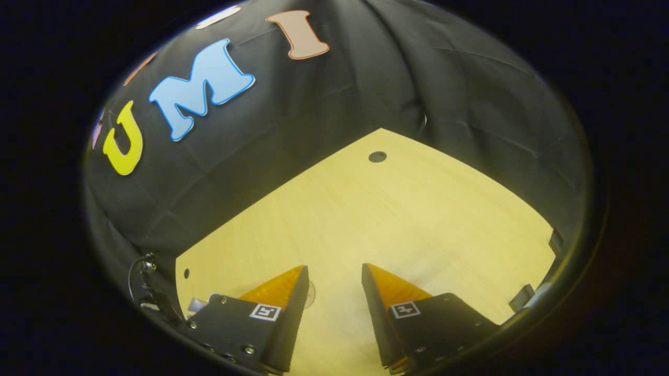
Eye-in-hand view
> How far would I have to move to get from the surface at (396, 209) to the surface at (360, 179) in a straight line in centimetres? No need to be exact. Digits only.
15
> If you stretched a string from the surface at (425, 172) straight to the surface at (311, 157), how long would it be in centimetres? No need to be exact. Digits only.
40
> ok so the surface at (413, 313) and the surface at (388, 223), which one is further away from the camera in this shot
surface at (388, 223)
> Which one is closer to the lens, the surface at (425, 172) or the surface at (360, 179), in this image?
surface at (425, 172)
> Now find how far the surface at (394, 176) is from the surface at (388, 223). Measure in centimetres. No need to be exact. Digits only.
15
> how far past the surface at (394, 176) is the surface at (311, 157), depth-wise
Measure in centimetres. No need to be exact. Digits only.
21
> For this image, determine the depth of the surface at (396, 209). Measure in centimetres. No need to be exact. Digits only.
33
